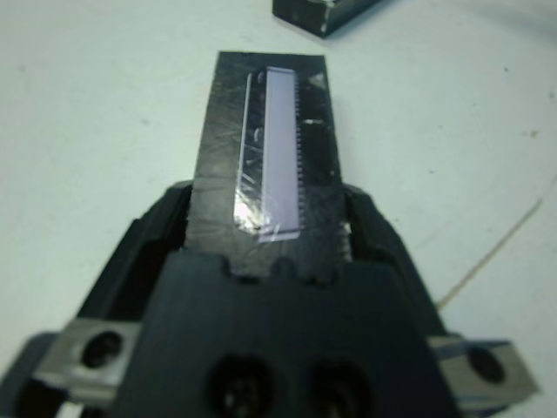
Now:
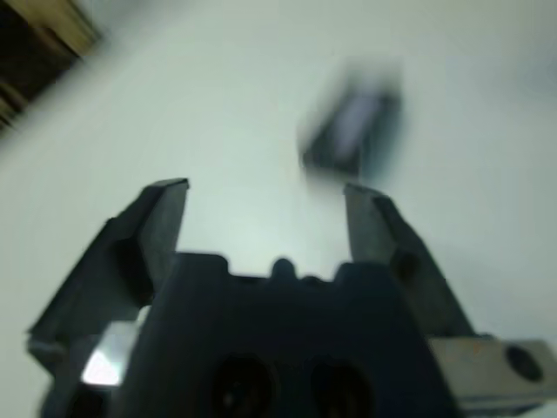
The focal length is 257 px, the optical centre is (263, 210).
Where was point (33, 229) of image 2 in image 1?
out of view
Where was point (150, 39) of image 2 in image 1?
out of view
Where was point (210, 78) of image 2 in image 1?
out of view
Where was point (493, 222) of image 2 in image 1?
[454, 96]
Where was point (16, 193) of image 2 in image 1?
out of view
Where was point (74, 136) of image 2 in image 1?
out of view
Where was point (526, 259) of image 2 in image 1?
[475, 134]
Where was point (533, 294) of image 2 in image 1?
[471, 163]
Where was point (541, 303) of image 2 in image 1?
[476, 172]
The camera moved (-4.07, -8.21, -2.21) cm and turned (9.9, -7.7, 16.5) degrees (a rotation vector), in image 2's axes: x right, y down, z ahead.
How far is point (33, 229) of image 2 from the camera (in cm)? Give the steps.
In image 1: out of view, so can't triangulate
Depth ~ 30.0 cm
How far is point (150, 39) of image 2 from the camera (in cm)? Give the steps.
In image 1: out of view, so can't triangulate
Depth ~ 55.0 cm
